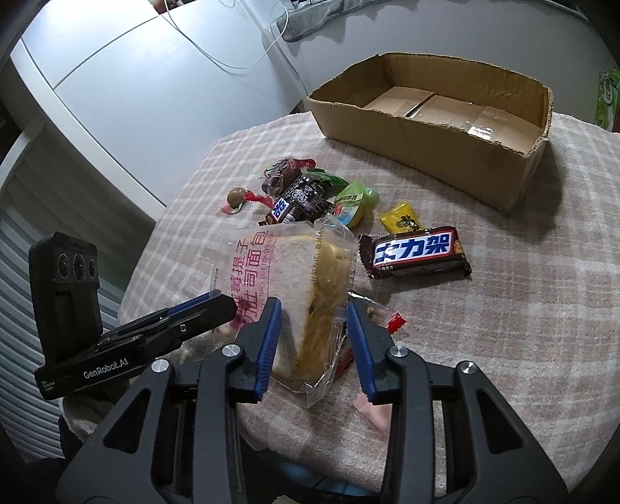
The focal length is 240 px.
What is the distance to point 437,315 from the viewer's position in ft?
0.442

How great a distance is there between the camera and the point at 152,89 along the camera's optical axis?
0.344m

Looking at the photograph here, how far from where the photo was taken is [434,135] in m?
0.147

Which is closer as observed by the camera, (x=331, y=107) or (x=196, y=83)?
(x=331, y=107)

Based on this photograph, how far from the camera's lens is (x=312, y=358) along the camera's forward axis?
4.33 inches

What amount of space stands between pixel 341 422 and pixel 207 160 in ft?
1.660

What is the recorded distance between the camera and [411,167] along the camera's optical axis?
0.696 feet

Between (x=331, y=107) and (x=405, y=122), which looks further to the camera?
(x=331, y=107)

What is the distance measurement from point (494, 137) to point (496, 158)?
113mm

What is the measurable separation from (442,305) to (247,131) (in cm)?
46.4

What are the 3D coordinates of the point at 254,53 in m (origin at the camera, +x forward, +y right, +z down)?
(0.549, -0.178, -0.596)

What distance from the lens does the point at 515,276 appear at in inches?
4.69

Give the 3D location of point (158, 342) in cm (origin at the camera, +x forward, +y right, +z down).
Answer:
(10.3, -8.3, 5.3)

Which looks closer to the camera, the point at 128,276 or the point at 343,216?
the point at 343,216

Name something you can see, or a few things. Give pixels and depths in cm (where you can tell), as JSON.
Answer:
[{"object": "bread packet", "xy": [310, 295], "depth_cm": 11.3}, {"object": "cardboard box", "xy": [434, 128], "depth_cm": 14.0}, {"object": "green box", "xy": [608, 100]}, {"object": "small red wrapper", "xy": [396, 322], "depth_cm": 13.5}]

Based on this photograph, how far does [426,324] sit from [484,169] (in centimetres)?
11.6

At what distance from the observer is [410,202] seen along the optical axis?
0.192 m

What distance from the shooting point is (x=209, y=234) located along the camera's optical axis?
290 millimetres
